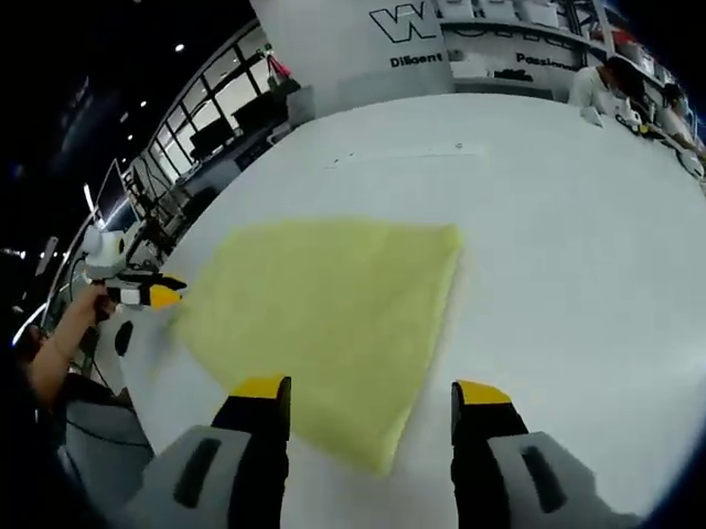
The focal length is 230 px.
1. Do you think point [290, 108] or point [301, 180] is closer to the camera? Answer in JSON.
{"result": "point [301, 180]"}
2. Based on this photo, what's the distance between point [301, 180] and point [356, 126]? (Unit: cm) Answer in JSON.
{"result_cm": 31.2}
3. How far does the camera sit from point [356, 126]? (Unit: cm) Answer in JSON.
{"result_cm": 57.1}
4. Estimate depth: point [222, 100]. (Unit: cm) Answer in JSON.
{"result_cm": 254.3}
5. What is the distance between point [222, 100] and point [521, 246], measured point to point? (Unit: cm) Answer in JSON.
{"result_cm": 461.3}
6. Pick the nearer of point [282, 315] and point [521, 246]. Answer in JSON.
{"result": "point [521, 246]"}
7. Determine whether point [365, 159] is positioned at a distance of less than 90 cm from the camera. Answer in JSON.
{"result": true}
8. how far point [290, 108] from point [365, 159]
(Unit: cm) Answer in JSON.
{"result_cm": 210.6}
